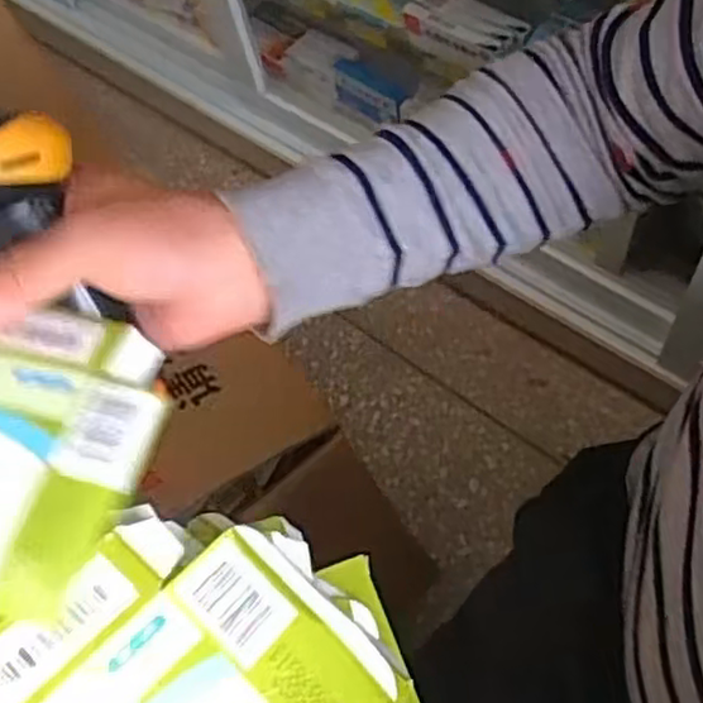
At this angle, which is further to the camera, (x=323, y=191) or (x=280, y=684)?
(x=323, y=191)

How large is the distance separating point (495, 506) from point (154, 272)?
79.1 centimetres

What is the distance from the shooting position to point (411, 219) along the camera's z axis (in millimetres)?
358

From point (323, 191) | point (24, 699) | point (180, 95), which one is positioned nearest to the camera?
point (24, 699)

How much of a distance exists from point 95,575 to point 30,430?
5.7 cm

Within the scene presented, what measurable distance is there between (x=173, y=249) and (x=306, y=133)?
2.935 ft

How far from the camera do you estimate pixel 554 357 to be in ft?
3.67

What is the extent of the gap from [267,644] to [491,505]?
0.78m

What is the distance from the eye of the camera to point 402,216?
1.170 ft

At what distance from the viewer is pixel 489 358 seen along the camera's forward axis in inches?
44.97

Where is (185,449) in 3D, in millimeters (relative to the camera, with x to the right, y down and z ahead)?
(-211, 121, 1109)

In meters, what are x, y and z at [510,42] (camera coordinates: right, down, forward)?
(0.180, -0.353, 0.856)

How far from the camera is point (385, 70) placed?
1085 millimetres

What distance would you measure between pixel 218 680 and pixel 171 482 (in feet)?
2.74

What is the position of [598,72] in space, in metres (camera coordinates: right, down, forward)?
(0.117, -0.133, 0.354)

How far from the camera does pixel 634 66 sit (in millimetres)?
336

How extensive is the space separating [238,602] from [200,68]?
45.38 inches

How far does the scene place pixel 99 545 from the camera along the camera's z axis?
30.9 centimetres

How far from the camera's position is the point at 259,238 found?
1.114 ft

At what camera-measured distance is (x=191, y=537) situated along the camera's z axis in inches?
12.80

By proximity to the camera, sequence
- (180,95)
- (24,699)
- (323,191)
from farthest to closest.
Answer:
(180,95) > (323,191) > (24,699)
